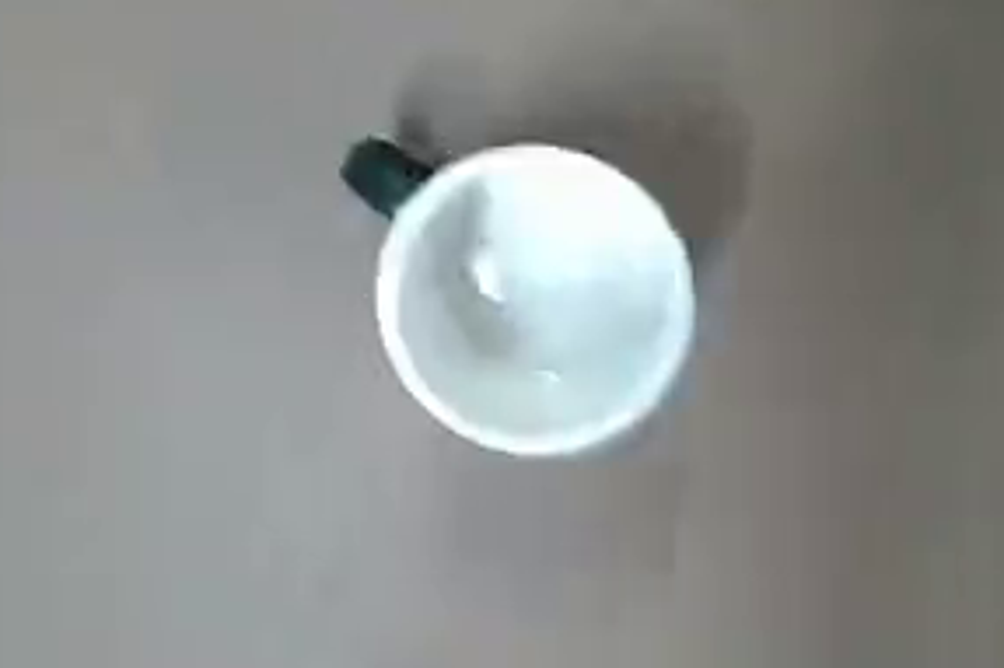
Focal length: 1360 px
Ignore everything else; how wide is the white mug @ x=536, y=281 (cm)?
The real width of the white mug @ x=536, y=281 is roughly 10.2 cm.
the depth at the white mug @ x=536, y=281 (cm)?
Measured from the camera, the white mug @ x=536, y=281 is 49.7 cm away.
